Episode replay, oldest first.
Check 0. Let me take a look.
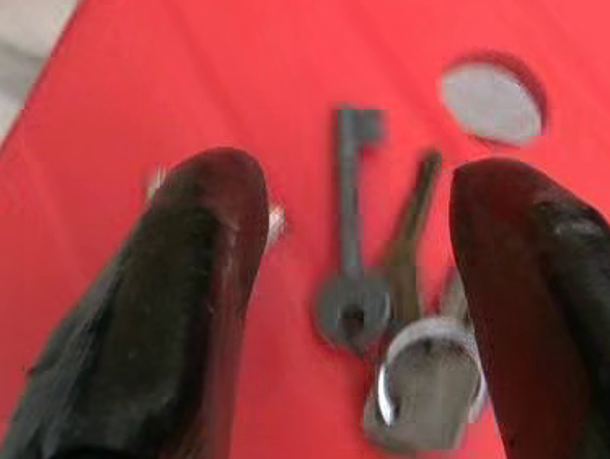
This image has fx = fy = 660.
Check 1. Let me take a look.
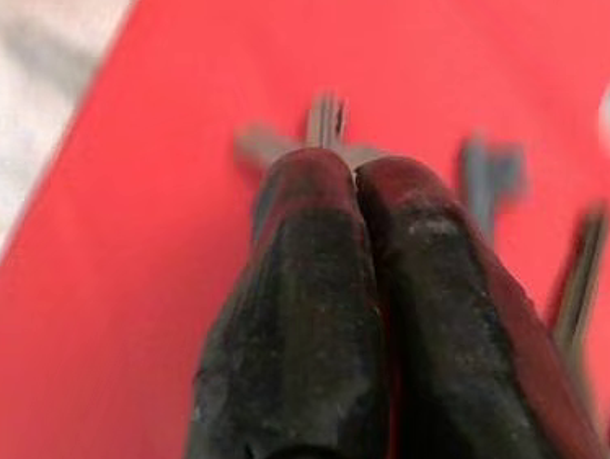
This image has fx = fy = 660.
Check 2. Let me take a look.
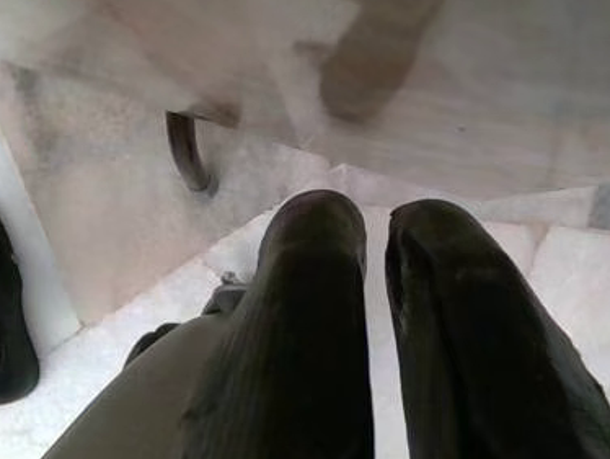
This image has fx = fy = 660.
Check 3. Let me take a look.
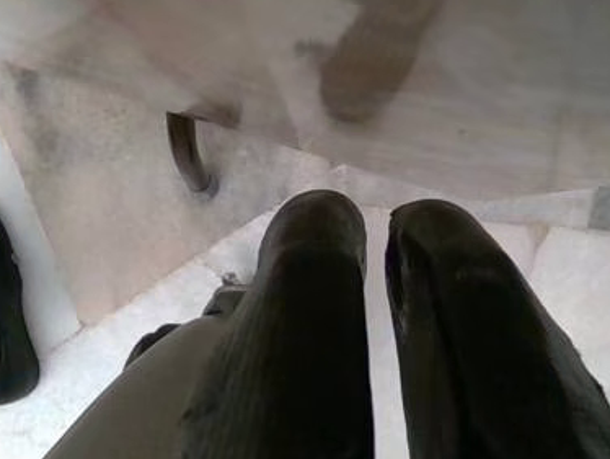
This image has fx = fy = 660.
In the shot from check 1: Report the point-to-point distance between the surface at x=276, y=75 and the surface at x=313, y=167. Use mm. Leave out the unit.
78
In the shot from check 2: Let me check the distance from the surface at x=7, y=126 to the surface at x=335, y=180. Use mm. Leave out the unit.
316
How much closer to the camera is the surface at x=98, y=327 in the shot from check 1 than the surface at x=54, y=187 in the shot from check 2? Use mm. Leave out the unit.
503
